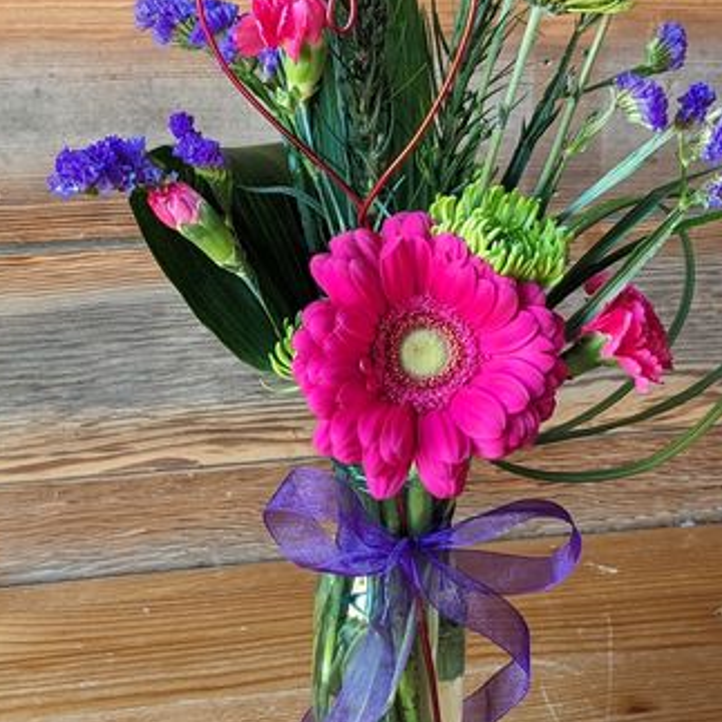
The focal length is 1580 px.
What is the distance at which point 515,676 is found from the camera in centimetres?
74

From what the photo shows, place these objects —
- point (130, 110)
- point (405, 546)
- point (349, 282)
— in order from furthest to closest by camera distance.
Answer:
1. point (130, 110)
2. point (405, 546)
3. point (349, 282)

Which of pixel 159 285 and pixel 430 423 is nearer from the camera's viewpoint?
pixel 430 423

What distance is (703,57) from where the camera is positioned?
99 cm

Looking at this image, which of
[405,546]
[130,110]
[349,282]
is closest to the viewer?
[349,282]

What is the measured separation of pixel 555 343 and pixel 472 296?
0.11 feet

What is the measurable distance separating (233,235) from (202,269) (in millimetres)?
40

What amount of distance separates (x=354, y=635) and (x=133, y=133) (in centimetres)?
38

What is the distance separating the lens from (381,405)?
1.90 ft

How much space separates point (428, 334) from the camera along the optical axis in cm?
58

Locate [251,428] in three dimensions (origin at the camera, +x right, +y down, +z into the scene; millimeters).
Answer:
(-70, 43, 1031)

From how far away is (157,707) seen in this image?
0.91 meters

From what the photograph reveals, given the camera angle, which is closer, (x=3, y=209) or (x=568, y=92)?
(x=568, y=92)

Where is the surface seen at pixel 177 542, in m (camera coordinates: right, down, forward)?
(-0.12, 0.12, 1.04)

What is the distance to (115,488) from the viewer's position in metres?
1.02

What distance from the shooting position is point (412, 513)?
0.67 meters

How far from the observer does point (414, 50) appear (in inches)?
26.1

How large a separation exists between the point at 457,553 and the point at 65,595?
40 centimetres

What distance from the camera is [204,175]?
24.3 inches

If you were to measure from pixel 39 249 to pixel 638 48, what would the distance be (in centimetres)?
39

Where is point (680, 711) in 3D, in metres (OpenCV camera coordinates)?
(0.18, 0.20, 0.91)

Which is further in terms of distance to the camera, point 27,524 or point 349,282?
point 27,524

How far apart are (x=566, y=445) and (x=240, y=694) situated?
288 millimetres
